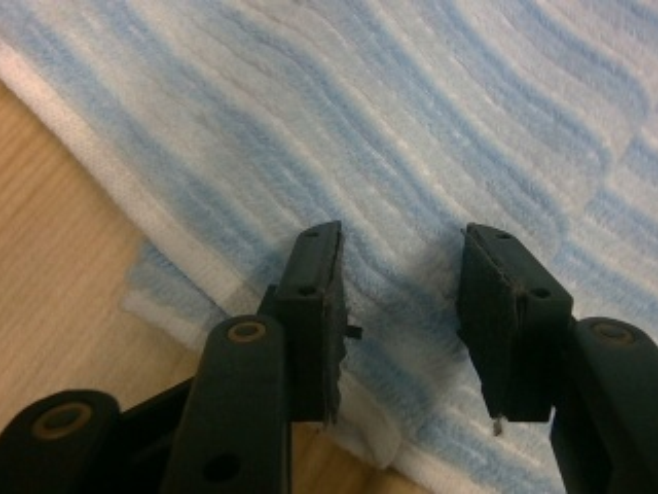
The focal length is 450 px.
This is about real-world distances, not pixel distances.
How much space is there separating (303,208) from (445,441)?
0.07 meters

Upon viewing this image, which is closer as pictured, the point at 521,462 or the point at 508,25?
the point at 521,462

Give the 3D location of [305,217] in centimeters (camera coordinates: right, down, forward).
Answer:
(-0.6, -0.8, 11.9)

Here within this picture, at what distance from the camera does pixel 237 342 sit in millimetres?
70

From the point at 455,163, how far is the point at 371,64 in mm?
37

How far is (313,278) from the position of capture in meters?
0.08

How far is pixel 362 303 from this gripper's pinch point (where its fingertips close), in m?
0.01

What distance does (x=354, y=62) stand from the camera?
0.413ft

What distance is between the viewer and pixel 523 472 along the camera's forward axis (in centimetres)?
10.7

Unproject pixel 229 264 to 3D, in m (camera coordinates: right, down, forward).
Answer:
(-0.026, 0.005, 0.118)

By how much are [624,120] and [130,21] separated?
0.14m

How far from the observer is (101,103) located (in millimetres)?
123

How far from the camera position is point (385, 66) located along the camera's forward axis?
12.6cm

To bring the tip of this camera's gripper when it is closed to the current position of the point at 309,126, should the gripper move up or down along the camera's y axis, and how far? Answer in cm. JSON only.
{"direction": "up", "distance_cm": 4.0}

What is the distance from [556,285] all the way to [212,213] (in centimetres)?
8.4

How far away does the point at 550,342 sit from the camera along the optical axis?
7.2cm

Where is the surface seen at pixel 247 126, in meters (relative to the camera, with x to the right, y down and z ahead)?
(-0.022, -0.032, 0.122)

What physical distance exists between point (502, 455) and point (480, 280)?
54mm

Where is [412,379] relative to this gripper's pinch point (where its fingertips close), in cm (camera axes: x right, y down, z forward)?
(0.4, 2.7, 0.4)

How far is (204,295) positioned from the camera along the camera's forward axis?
0.12 meters

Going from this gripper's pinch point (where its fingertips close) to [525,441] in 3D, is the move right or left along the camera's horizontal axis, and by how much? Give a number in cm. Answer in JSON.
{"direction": "right", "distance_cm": 3.0}

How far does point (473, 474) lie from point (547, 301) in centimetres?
6.5

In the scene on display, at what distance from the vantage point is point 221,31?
126 mm
